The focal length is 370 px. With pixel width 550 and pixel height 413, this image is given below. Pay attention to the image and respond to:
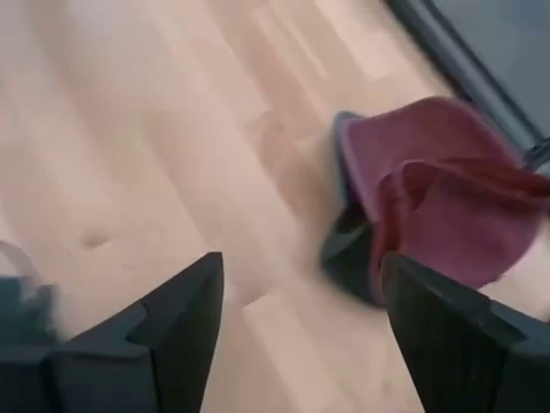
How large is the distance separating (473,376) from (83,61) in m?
0.451

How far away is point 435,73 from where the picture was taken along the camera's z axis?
490 millimetres

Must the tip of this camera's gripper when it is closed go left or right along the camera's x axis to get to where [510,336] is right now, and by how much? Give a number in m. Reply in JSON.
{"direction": "right", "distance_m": 0.028}

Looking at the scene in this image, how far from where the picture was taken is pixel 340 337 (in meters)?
0.357

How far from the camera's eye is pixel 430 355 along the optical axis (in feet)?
0.274

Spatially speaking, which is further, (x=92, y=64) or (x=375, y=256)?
(x=92, y=64)

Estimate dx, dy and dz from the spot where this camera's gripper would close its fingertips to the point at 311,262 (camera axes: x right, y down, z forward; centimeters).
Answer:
(2.6, 3.7, 26.6)

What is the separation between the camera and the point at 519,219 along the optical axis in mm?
350

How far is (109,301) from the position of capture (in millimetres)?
327

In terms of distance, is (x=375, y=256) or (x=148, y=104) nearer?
(x=375, y=256)

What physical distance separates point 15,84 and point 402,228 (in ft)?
1.346

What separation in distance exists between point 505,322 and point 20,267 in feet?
1.215

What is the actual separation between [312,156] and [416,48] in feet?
0.762

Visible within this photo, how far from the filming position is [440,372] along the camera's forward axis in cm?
7.9

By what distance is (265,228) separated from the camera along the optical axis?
37.7 cm

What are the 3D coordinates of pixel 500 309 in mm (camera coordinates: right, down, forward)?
(42, 19, 69)

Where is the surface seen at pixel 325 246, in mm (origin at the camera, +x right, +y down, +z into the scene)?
(47, 37, 347)

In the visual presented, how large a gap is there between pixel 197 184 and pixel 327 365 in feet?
0.710

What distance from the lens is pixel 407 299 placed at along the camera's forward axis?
0.305 feet

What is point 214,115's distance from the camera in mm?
407

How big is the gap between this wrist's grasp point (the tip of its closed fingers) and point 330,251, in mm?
239

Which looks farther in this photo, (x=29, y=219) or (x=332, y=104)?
(x=332, y=104)

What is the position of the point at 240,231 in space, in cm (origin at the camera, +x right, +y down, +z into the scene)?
(-3.5, 2.5, 37.1)

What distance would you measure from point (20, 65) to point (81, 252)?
0.213 meters

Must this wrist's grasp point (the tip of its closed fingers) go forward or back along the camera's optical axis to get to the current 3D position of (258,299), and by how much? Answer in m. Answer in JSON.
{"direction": "forward", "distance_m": 0.244}
